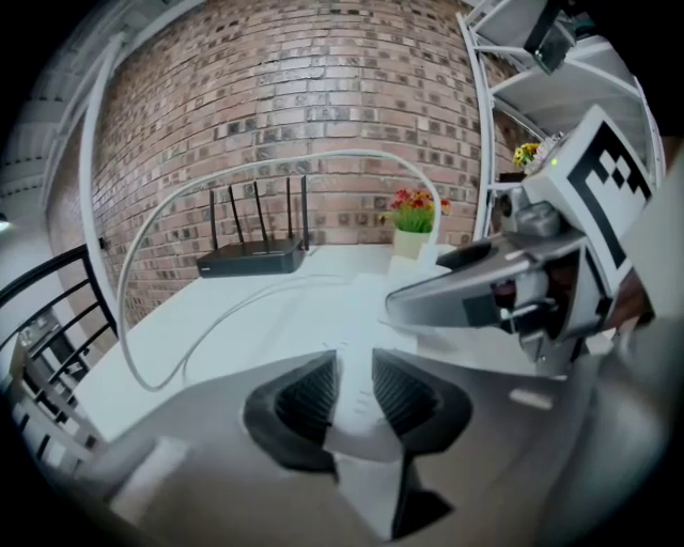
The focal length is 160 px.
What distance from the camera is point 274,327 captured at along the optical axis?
184mm

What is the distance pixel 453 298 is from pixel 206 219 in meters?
0.75

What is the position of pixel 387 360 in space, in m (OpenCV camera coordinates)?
(0.025, 0.055, 0.091)

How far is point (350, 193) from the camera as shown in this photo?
496 millimetres

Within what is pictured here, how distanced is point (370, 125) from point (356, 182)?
20.0 cm

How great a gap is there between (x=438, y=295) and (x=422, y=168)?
0.57 m

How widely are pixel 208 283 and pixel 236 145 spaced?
0.47 m

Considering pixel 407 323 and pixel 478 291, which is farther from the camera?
pixel 407 323

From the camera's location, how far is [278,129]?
1.302ft

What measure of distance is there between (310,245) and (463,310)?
0.53m

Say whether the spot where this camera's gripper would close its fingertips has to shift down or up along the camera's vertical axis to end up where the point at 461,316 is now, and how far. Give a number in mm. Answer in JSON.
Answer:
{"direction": "up", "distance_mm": 28}

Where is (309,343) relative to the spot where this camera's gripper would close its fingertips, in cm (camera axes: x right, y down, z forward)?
(-4.9, 2.4, 5.4)

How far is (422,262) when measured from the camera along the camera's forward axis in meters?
0.12

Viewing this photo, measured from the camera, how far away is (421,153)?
44.9cm

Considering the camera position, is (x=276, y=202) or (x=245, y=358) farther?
(x=276, y=202)

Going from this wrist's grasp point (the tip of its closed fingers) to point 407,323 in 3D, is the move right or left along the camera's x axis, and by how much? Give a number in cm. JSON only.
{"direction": "right", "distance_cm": 3.5}

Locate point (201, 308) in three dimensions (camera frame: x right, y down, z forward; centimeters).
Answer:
(-23.7, 5.9, 20.7)

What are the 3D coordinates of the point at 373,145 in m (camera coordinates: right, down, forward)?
(0.085, -0.407, 0.438)

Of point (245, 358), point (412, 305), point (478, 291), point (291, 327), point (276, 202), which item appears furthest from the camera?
point (276, 202)

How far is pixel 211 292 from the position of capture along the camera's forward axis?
0.830 ft

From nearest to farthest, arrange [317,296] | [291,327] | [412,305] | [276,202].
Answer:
[412,305] < [291,327] < [317,296] < [276,202]

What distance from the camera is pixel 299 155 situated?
438 mm

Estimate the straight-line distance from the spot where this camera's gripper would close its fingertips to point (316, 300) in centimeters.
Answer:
14.3

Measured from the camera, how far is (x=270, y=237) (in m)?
0.54

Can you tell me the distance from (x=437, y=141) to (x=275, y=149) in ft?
1.82

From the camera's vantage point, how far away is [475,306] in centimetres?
7.2

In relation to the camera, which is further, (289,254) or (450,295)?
(289,254)
